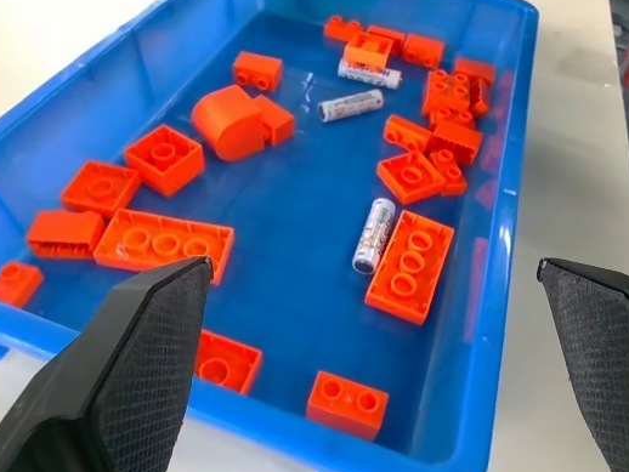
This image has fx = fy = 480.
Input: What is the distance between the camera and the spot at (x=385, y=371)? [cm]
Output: 21.0 centimetres.
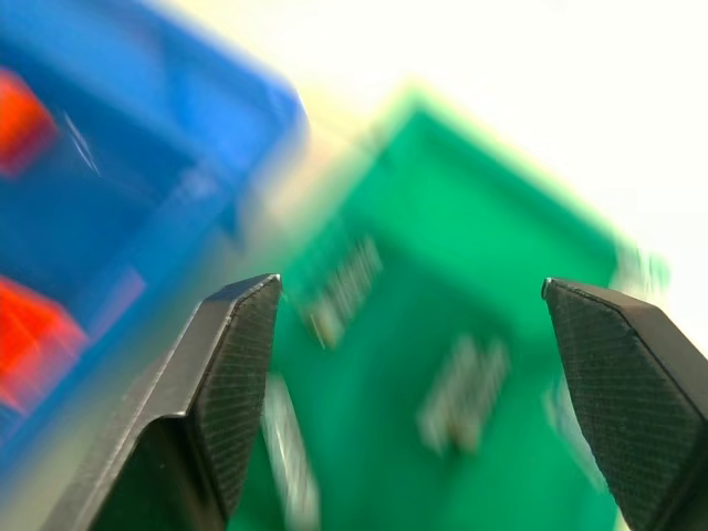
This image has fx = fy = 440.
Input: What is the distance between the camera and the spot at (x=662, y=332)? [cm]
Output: 6.7 centimetres.
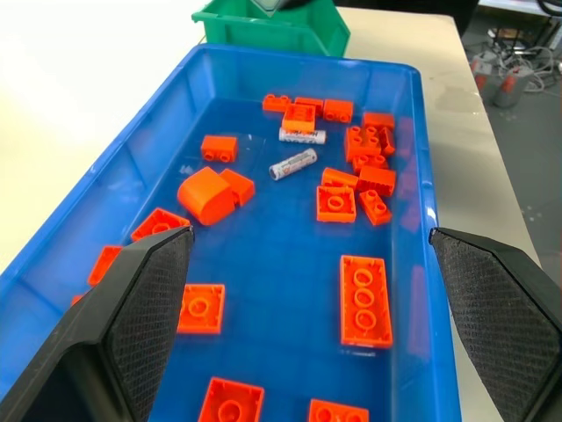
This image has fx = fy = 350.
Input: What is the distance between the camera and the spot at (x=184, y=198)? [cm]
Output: 25.9 centimetres.
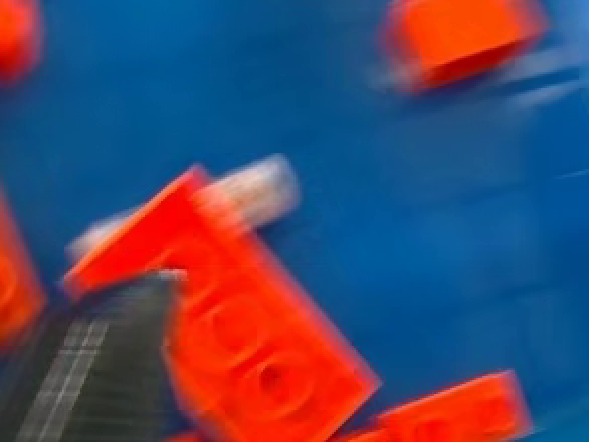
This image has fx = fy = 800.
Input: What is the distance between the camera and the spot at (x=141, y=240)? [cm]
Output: 16.8 centimetres.
